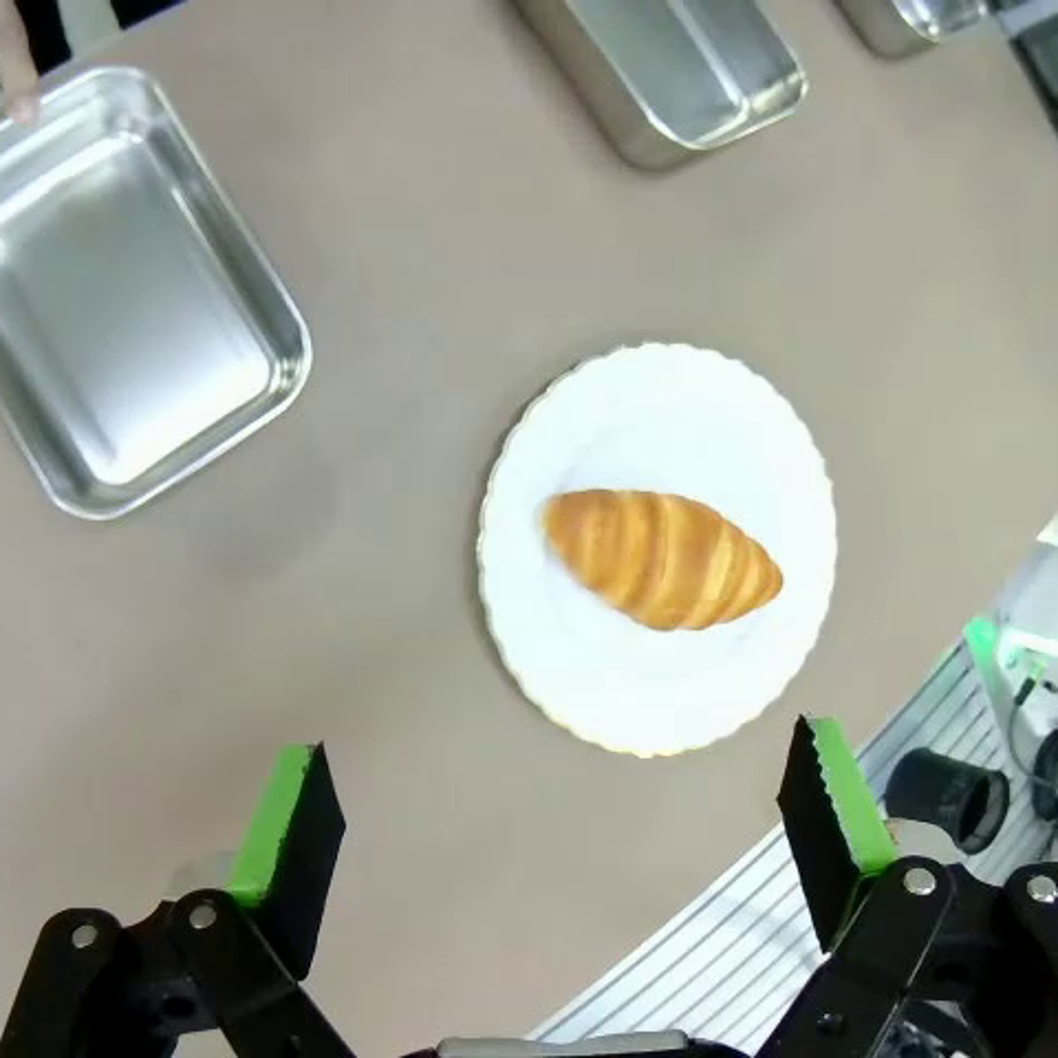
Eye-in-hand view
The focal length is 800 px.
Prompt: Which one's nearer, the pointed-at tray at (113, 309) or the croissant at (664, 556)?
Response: the pointed-at tray

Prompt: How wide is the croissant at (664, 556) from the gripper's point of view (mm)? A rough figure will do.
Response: 68 mm

